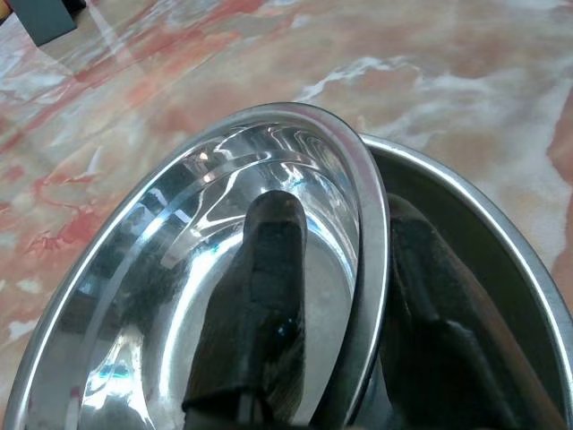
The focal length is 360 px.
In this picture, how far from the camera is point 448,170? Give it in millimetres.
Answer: approximately 139 mm
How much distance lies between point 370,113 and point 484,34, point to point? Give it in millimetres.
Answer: approximately 88 mm
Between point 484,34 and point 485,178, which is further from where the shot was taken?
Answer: point 484,34
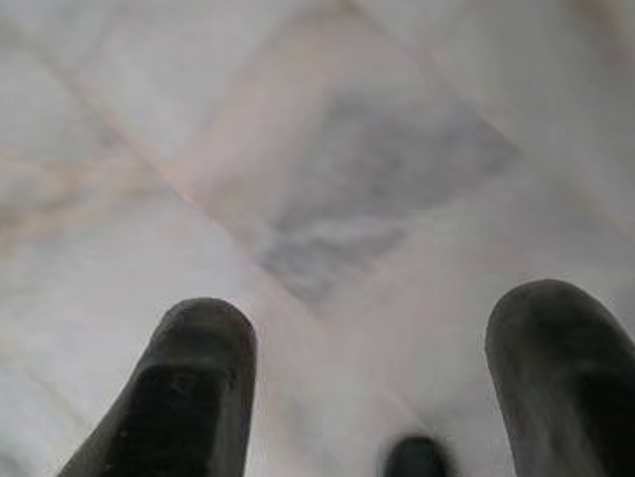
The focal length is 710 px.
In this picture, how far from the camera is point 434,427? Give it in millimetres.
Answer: approximately 619 mm
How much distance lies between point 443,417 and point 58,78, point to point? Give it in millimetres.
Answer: approximately 506 mm
